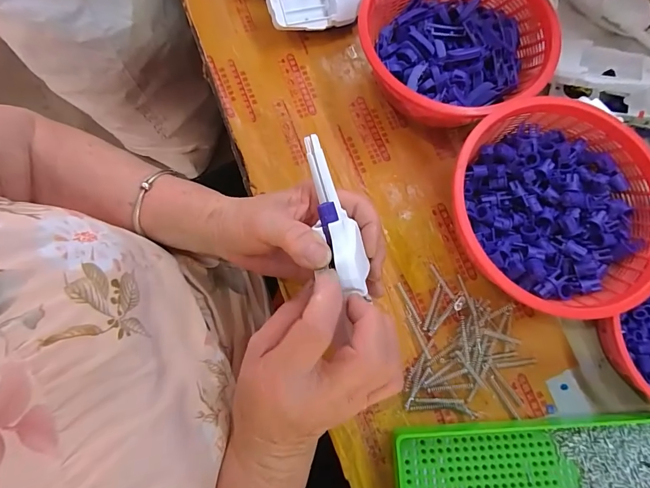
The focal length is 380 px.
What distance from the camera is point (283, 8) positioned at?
0.387 meters

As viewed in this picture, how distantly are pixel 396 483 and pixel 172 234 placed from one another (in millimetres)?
280

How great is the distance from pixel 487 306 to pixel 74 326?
0.314 metres

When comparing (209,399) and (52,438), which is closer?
(52,438)

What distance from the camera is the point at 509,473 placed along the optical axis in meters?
0.317

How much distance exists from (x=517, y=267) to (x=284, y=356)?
219 mm

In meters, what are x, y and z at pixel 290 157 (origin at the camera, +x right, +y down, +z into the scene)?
(-0.035, -0.090, 0.384)

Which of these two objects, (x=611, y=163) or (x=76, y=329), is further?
(x=611, y=163)

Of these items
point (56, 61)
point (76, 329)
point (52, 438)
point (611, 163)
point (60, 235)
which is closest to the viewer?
point (52, 438)

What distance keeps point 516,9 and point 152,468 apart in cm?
48.4

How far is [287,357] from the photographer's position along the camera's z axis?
0.217 m

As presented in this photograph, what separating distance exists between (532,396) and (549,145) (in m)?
0.227

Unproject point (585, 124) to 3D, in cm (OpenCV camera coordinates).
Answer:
(23.5, -10.8, 32.8)

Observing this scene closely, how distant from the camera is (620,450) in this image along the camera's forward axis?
31.3cm

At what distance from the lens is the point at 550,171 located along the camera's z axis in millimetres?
335

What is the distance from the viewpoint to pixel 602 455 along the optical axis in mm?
313

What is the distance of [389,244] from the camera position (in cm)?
36.5

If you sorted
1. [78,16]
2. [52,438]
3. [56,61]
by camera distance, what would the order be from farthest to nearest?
[56,61] > [78,16] > [52,438]

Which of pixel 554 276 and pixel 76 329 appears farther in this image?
pixel 554 276

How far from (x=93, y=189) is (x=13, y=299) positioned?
0.145m

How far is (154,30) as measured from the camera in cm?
59.2

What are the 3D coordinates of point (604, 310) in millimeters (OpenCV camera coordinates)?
(211, 49, 282)

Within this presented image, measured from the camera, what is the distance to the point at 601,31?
1.381 ft
